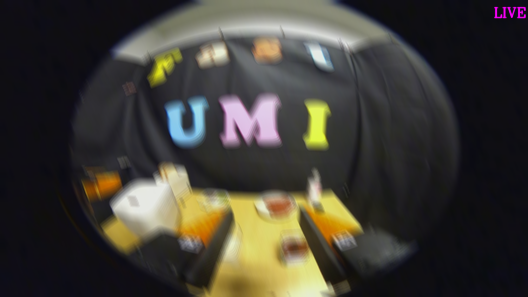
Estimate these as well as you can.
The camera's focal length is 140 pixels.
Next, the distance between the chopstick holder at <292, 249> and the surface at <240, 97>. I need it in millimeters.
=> 837 mm
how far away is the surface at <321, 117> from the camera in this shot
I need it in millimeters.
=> 776 mm
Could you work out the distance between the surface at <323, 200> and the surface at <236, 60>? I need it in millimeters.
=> 1089 mm
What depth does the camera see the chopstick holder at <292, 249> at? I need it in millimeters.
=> 261 mm
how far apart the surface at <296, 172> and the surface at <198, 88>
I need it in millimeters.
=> 886 mm
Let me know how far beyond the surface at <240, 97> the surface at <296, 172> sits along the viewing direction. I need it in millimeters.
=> 108 mm
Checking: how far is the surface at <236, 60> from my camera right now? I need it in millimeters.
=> 651 mm
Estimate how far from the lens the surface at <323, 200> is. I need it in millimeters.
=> 619 mm
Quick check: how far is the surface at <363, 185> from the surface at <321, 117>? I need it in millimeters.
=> 617 mm
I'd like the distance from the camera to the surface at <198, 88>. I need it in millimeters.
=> 661 mm
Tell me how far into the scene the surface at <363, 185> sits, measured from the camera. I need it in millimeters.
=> 708 mm
